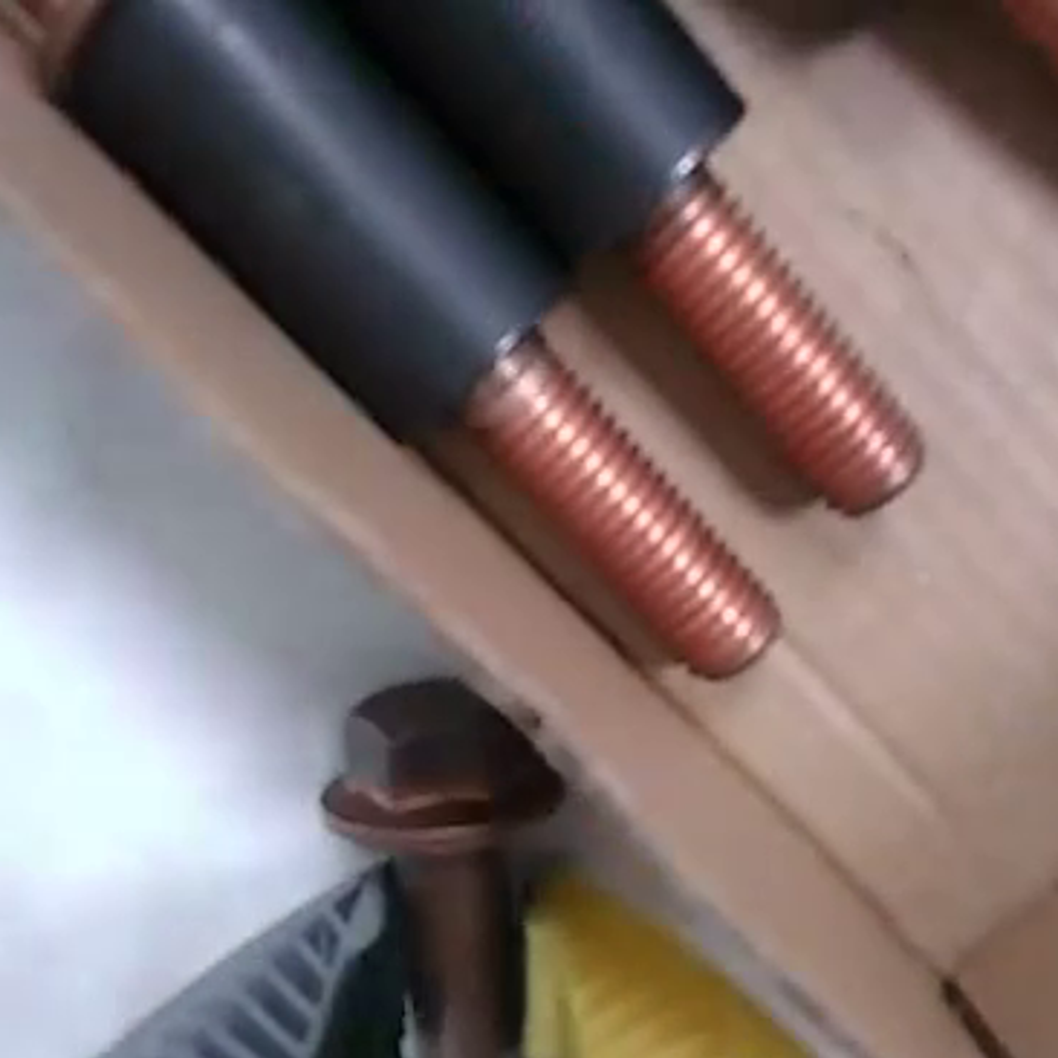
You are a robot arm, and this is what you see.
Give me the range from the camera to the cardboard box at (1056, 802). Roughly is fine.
13cm
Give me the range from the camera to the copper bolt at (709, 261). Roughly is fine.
11cm
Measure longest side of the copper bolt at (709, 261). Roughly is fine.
3cm
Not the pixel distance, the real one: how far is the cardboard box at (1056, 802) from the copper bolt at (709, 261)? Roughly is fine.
6cm
